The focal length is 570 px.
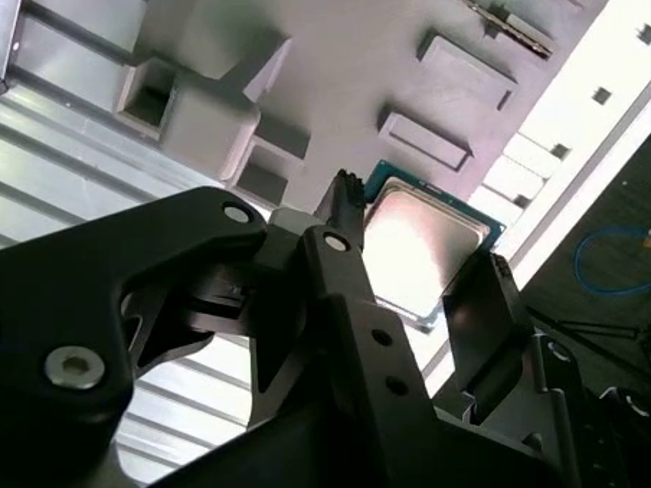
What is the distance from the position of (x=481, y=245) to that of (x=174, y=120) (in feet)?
0.40

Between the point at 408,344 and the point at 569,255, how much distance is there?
53.75 inches

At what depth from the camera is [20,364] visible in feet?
0.21

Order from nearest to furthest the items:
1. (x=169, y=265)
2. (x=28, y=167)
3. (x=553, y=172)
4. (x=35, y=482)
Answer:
(x=35, y=482) < (x=169, y=265) < (x=553, y=172) < (x=28, y=167)

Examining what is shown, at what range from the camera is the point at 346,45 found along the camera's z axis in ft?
1.07

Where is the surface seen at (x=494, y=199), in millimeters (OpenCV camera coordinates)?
(112, -30, 373)

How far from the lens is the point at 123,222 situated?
0.310 feet

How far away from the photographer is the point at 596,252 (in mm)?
1317

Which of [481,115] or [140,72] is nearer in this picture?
[140,72]

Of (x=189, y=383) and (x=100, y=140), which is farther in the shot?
(x=189, y=383)

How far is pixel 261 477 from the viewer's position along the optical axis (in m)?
0.07

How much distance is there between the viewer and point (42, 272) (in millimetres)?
78

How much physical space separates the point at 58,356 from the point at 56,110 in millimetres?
340

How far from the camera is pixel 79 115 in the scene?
0.37m

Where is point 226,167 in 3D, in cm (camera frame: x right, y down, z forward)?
(-3.6, -2.8, 21.9)

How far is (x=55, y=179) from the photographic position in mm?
388

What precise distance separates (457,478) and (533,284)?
1.40m

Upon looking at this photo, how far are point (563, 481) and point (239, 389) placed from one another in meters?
0.41

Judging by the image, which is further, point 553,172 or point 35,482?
point 553,172

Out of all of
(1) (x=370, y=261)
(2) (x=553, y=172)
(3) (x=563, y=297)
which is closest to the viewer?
(1) (x=370, y=261)

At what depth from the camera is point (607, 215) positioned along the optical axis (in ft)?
4.16

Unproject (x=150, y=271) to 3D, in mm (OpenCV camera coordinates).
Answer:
(-26, 4, 88)

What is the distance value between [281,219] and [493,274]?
0.06 meters
